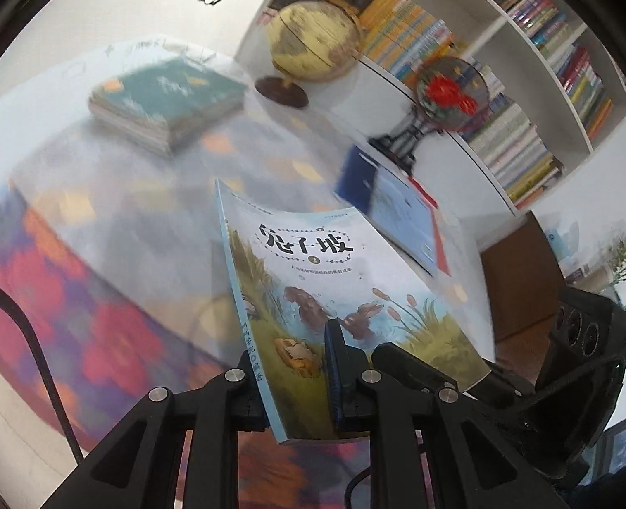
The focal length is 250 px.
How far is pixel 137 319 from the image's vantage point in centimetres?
19.0

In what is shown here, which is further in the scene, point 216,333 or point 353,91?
point 353,91

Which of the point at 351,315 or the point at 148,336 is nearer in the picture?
the point at 351,315

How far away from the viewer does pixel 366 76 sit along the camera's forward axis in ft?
1.70

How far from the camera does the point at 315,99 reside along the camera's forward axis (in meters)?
0.60

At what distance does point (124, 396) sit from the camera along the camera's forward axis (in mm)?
150

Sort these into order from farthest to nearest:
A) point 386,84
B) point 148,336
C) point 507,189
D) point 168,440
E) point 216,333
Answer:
1. point 507,189
2. point 386,84
3. point 216,333
4. point 148,336
5. point 168,440

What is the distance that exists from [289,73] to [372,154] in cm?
29.8

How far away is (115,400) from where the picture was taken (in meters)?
0.14

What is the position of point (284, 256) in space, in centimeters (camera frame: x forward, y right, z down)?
(17.4, -2.0, 0.1)

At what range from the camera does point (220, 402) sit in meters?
0.06

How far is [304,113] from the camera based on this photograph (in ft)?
1.83

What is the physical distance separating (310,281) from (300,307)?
0.086 feet

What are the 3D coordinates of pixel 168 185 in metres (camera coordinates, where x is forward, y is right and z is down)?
(0.270, -0.177, -0.087)

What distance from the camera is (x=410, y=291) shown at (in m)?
0.19

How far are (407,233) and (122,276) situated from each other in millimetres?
465

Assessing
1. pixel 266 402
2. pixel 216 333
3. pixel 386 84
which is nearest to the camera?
pixel 266 402

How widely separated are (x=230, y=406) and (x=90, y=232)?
25.4 centimetres

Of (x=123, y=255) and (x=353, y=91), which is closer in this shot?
(x=123, y=255)

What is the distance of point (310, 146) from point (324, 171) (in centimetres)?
7.0

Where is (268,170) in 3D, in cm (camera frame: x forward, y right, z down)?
(37.2, -6.8, -12.9)

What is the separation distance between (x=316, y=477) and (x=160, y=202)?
35.4cm

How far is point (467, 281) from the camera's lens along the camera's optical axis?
580 mm
